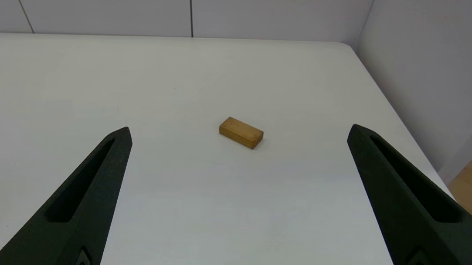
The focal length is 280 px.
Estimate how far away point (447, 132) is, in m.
0.39
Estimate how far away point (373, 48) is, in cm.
59.4
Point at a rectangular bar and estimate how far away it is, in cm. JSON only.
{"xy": [241, 132], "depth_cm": 40.0}
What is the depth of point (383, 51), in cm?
55.7
